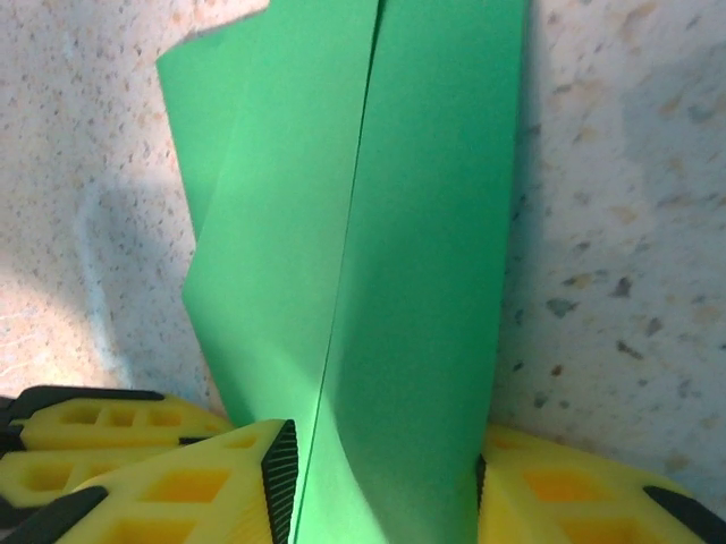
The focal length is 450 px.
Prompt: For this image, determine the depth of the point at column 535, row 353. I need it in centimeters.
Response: Roughly 7.9 centimeters

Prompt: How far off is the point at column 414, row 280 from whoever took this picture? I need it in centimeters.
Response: Roughly 8.4 centimeters

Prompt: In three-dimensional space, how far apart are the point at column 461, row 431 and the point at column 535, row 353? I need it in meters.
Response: Roughly 0.020 meters

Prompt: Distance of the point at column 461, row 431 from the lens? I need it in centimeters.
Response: Roughly 8.2 centimeters

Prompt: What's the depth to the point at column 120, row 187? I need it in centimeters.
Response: Roughly 14.8 centimeters

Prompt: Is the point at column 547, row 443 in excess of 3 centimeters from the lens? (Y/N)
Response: Y

